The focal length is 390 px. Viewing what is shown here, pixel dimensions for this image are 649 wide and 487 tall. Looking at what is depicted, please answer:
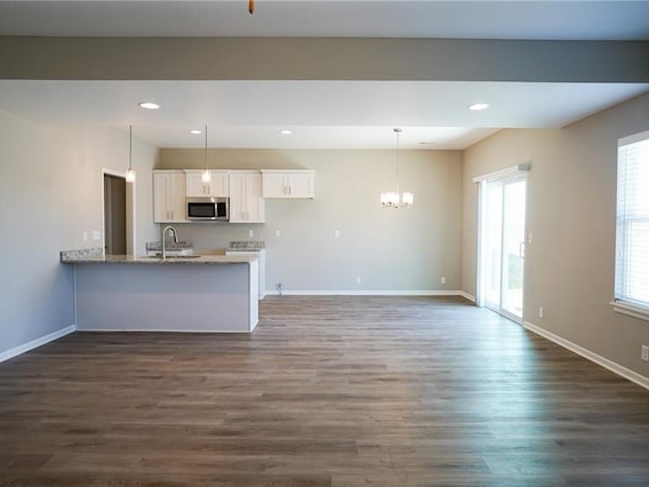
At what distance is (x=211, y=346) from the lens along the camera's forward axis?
4324 millimetres

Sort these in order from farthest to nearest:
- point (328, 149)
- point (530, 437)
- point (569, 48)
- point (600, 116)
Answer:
point (328, 149)
point (600, 116)
point (569, 48)
point (530, 437)

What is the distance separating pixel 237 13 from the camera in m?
2.68

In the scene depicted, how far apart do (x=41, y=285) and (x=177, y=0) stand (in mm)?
3457

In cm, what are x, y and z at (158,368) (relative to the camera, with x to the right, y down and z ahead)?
(-155, 116, 366)

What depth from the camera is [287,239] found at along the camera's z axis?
753cm

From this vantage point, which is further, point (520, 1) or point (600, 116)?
point (600, 116)

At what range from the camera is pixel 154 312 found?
16.1 ft

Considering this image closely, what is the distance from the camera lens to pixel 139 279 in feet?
16.0

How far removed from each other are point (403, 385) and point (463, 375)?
62 cm

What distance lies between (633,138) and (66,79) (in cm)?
467

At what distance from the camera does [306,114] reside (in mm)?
3982

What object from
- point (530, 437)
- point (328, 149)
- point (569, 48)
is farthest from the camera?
point (328, 149)

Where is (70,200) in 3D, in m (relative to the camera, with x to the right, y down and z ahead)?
(-3.06, -0.52, 4.74)

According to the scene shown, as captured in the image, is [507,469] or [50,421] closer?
[507,469]

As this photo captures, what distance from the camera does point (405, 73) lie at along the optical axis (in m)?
3.04

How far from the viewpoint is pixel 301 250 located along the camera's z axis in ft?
24.7

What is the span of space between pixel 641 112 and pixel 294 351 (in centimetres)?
384

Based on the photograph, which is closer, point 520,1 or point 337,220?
point 520,1

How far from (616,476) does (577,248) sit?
2.61 meters

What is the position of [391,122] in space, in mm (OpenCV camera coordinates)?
(723, -1304, 4258)

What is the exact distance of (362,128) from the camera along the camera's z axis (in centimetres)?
579

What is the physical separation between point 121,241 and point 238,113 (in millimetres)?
3908
